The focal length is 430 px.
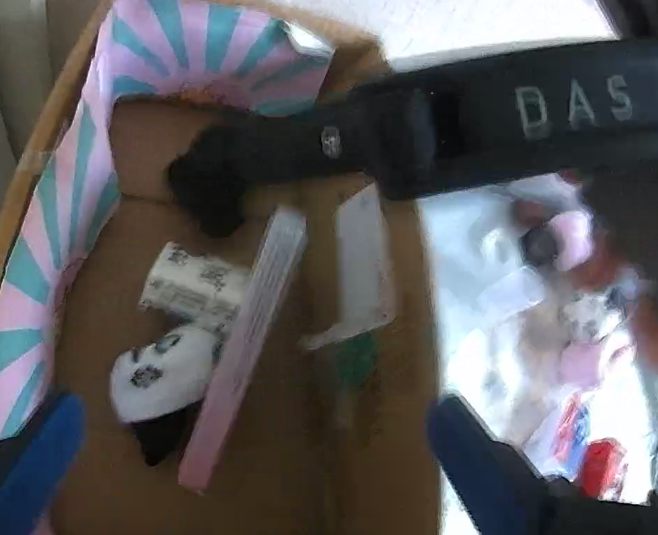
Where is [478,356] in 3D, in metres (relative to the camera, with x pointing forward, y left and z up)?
(0.341, -0.127, -0.071)

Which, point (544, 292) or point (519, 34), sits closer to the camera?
point (519, 34)

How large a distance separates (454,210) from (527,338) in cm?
13.9

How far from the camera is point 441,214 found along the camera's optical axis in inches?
15.13

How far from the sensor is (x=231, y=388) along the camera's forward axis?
7.18 inches

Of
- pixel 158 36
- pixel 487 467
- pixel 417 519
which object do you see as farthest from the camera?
pixel 158 36

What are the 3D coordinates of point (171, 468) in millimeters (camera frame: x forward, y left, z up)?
(190, 77, -102)

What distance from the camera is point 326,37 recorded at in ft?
0.788

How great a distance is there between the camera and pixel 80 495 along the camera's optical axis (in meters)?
0.164

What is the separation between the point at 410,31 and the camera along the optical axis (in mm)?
236

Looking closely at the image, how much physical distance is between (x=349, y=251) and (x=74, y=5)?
0.221 meters

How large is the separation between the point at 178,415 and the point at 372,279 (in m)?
0.113

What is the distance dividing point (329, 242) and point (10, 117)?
0.226 metres

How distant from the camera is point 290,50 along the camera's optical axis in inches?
9.71

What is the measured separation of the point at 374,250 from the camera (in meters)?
0.212

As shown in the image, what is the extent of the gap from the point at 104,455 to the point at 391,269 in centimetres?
16.8

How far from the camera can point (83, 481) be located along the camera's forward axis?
6.61 inches

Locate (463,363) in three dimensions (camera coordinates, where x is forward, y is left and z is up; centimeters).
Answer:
(33.1, -11.0, -7.5)

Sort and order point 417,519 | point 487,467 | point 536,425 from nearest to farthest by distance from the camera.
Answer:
point 487,467 → point 417,519 → point 536,425

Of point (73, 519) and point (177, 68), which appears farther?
point (177, 68)

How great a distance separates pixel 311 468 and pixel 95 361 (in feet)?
0.433

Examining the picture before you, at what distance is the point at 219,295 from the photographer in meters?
0.196
